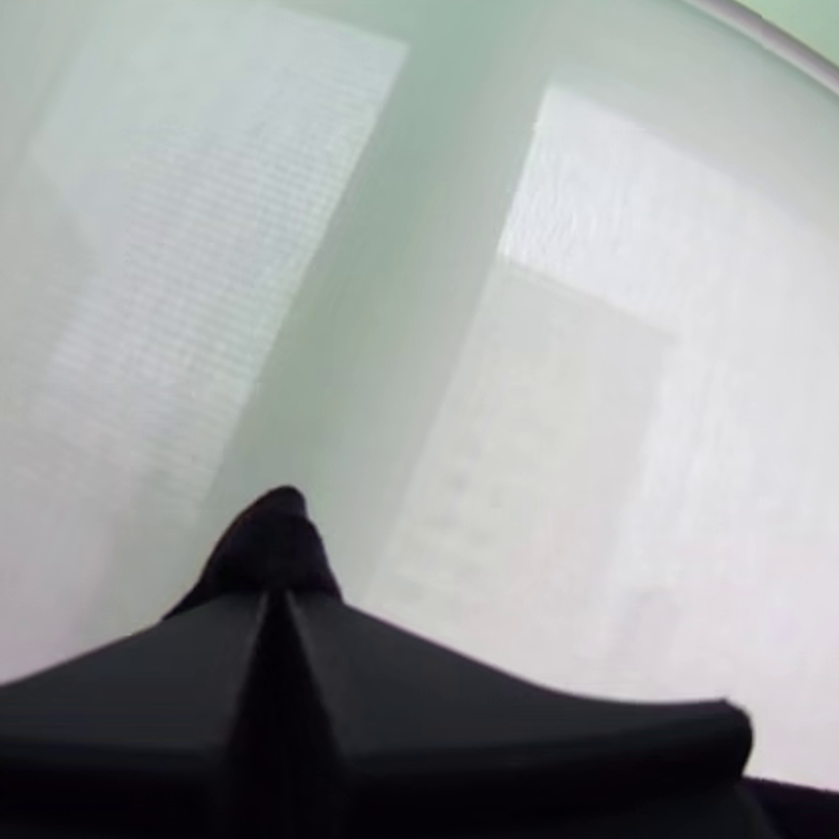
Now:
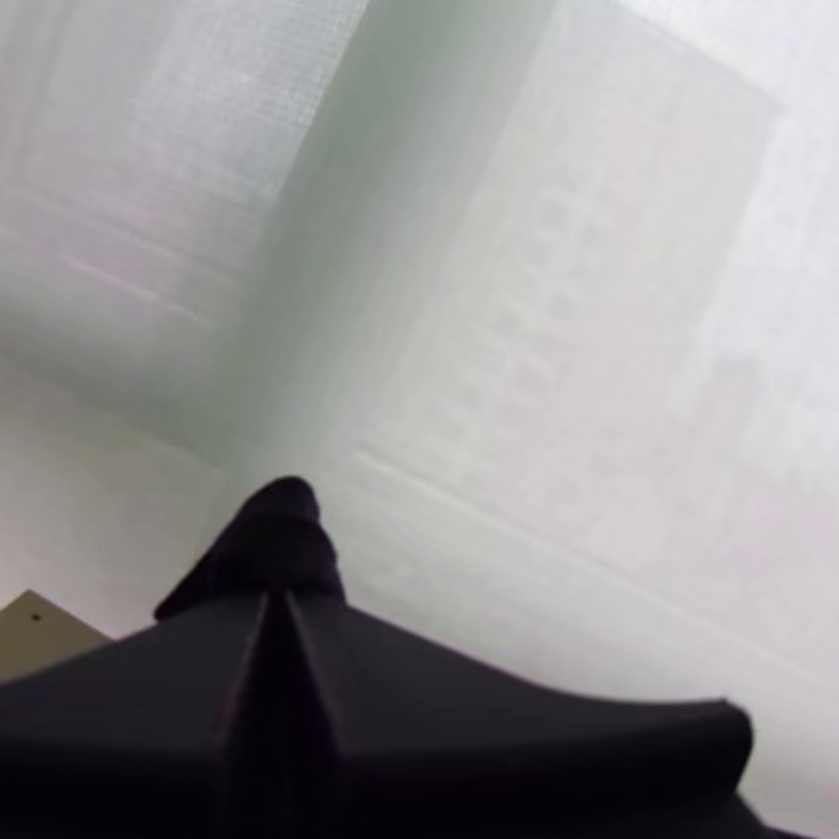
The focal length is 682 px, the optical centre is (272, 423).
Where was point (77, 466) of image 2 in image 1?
out of view
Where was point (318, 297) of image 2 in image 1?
out of view
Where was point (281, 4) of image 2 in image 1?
[82, 610]
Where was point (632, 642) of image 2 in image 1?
out of view
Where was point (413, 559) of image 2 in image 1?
out of view
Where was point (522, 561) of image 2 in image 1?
out of view
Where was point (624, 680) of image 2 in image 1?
out of view
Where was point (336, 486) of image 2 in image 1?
out of view
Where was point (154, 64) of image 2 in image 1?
out of view
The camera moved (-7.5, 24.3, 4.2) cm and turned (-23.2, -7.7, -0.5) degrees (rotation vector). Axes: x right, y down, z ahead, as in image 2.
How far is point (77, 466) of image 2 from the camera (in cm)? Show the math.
Same point in image 1: out of view, so can't triangulate
Estimated depth ≈ 53.2 cm
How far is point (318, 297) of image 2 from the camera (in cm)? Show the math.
Same point in image 1: out of view, so can't triangulate
Estimated depth ≈ 46.9 cm
